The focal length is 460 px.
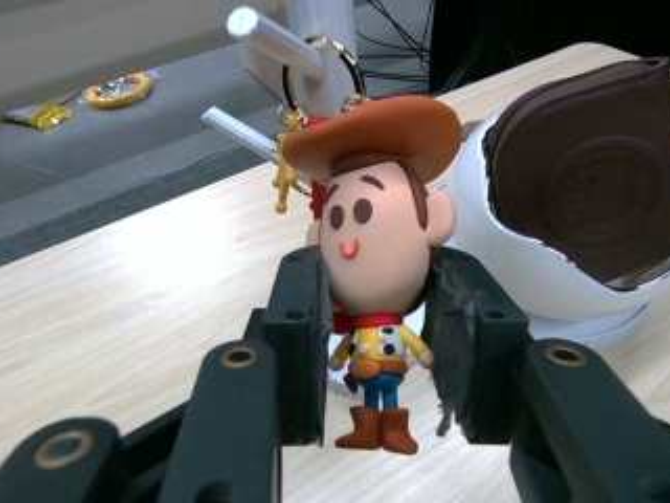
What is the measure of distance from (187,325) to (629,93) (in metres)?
0.283

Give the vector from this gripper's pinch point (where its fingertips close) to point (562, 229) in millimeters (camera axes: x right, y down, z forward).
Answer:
(105, -19, 116)

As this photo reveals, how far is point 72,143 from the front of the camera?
1799 millimetres

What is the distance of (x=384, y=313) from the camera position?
0.323 ft

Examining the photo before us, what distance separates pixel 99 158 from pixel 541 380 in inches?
75.40

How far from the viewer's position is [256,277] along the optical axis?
1.099 ft

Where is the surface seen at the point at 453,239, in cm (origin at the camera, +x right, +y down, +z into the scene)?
(6.6, -0.6, 25.2)

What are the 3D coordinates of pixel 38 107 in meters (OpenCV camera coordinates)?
(-1.262, -0.611, 1.940)

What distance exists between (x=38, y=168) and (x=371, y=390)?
6.437 feet

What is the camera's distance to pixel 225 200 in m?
0.403

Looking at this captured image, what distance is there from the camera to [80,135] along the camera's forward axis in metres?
1.838

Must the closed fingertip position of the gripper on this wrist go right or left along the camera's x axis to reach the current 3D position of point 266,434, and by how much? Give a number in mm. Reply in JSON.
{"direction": "left", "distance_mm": 19}

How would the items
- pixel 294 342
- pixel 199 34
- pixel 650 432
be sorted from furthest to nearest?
pixel 199 34, pixel 294 342, pixel 650 432

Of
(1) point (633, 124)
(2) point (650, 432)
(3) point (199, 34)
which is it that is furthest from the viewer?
(3) point (199, 34)

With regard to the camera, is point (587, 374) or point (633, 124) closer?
point (587, 374)

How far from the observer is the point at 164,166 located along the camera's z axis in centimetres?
163.0

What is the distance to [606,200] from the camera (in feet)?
0.720

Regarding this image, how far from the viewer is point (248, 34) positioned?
95mm

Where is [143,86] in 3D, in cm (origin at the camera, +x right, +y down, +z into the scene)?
(-86.1, -74.0, 204.9)

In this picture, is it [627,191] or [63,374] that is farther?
[63,374]

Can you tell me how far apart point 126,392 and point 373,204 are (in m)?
0.249

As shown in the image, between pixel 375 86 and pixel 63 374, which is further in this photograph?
pixel 375 86

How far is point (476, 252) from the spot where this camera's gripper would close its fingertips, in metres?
0.140

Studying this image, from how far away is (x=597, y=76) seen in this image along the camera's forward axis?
0.203 metres

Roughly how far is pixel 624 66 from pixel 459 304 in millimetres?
185

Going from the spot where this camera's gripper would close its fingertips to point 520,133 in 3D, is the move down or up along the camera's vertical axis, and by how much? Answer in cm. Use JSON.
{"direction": "up", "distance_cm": 6.4}

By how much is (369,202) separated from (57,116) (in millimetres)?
2260
